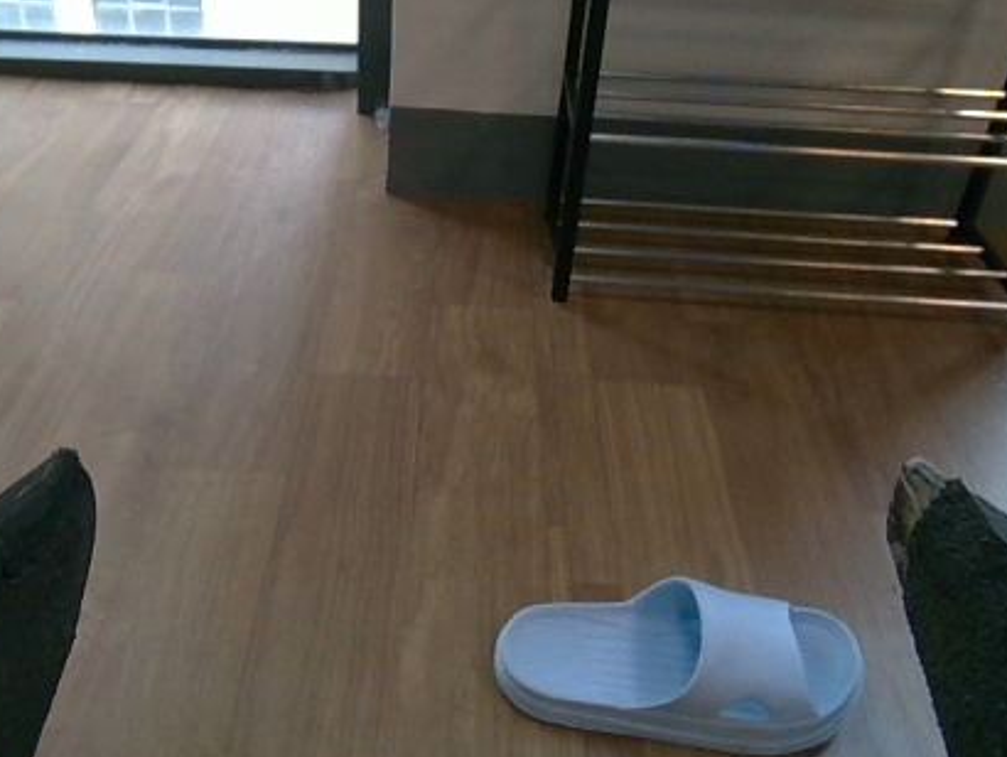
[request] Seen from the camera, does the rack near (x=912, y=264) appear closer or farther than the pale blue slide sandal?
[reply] Farther.
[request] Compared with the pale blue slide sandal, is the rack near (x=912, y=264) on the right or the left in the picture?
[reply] Right.
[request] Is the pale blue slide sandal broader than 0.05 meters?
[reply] Yes.
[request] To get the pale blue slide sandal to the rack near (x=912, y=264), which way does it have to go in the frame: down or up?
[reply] Up.
